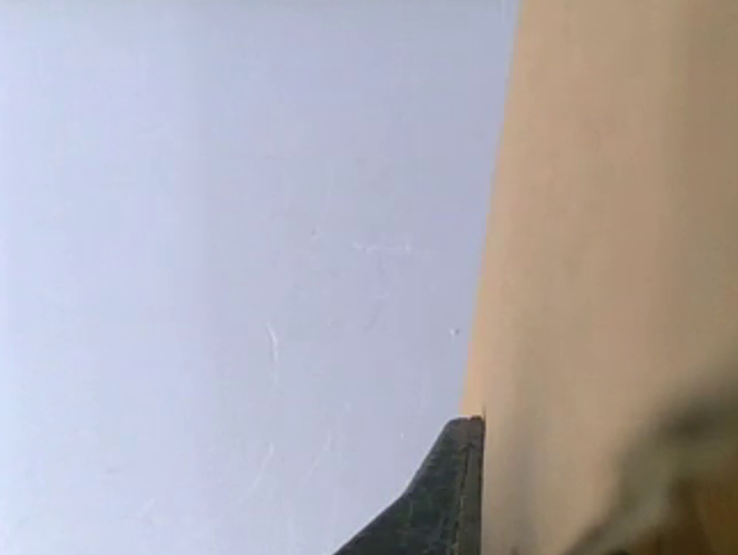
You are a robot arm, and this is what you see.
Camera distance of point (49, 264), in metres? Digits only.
0.699
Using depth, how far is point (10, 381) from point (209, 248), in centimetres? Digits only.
17.1
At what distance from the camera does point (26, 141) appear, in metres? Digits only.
0.713
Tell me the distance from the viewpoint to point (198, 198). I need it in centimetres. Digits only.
70.0
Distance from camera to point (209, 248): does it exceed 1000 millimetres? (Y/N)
N
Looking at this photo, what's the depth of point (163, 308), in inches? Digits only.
27.2
